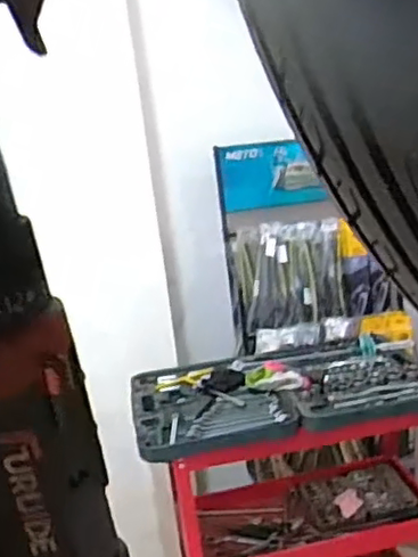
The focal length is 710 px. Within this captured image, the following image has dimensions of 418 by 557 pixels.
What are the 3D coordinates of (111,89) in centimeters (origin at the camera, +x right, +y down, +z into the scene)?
(-23.2, -45.1, 177.2)

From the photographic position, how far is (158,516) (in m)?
2.110

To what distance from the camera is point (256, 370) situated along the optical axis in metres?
1.763

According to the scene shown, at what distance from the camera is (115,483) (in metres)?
2.148

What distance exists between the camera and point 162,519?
2.117m

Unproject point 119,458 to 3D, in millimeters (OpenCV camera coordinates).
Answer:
(-266, 534, 2087)

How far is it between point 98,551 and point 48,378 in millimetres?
62

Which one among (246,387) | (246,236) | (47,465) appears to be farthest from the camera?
(246,236)

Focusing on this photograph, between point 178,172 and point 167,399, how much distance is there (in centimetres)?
79.6

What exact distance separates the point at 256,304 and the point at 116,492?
71.6 centimetres

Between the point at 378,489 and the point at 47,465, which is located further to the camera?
the point at 378,489

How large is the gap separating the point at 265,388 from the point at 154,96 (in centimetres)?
100.9

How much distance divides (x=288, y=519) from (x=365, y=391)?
0.486 metres

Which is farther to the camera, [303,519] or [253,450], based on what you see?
[303,519]

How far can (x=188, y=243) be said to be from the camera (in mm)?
2315

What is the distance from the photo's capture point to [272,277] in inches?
85.39

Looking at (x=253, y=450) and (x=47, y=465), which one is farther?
(x=253, y=450)

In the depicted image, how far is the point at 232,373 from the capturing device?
1793 millimetres

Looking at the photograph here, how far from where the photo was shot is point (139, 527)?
2.153 meters

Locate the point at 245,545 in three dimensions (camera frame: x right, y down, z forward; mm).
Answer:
(93, 693, 1789)

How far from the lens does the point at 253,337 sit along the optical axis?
2.164 metres

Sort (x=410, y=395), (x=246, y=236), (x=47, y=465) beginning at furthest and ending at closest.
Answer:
(x=246, y=236), (x=410, y=395), (x=47, y=465)

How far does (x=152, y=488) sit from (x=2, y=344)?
202.6 cm
